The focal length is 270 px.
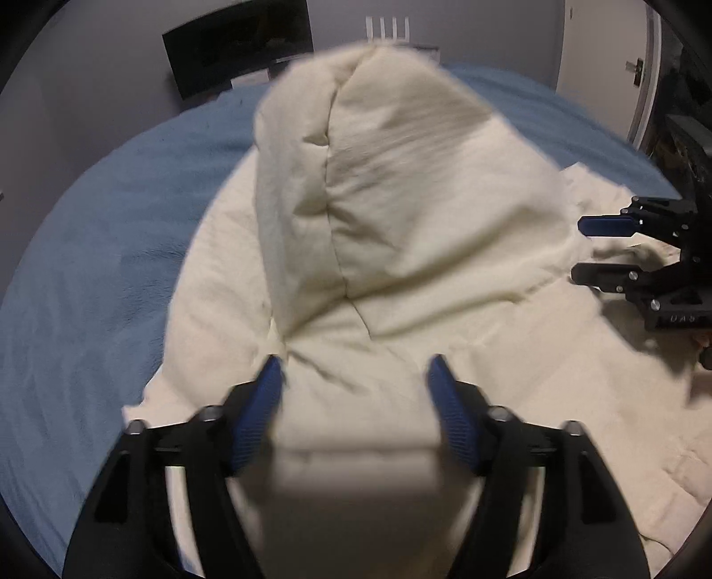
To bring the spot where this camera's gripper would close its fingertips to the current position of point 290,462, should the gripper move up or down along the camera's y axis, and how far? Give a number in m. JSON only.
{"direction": "down", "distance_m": 0.042}

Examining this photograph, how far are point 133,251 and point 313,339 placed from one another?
27.1 cm

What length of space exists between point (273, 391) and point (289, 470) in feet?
0.13

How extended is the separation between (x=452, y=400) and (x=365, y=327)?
5.6 cm

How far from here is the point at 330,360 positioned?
0.414ft

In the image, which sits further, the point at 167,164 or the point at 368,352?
the point at 167,164

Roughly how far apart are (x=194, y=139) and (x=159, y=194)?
0.20 meters

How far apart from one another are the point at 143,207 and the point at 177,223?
125mm

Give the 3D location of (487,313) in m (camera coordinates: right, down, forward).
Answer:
(0.069, 0.010, 0.134)

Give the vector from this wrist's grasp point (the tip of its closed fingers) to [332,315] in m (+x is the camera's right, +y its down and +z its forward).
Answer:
(-0.012, -0.025, 0.003)

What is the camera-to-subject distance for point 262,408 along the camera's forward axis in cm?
9.2

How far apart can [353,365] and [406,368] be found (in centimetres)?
2.5

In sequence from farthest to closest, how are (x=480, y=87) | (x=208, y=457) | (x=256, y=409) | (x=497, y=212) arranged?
(x=480, y=87), (x=497, y=212), (x=256, y=409), (x=208, y=457)

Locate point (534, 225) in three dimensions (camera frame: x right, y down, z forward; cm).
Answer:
(9.8, -3.9, 12.6)

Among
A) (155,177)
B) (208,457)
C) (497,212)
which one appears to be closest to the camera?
(208,457)

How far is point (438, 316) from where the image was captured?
0.13m

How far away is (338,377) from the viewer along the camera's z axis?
0.12 meters

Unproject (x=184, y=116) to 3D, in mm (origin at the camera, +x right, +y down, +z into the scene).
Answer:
(-516, -529, 565)

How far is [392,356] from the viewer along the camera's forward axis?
0.13 m

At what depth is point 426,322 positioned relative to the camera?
5.16 inches

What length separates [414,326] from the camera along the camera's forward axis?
13.1 centimetres

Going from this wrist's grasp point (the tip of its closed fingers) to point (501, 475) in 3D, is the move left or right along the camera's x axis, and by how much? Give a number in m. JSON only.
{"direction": "right", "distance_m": 0.037}

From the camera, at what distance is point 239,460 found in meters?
0.07

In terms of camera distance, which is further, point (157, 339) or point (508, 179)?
point (157, 339)

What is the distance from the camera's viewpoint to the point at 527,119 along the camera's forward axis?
38.1cm

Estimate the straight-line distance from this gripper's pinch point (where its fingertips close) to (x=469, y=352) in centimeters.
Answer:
5.7

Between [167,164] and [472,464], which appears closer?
[472,464]
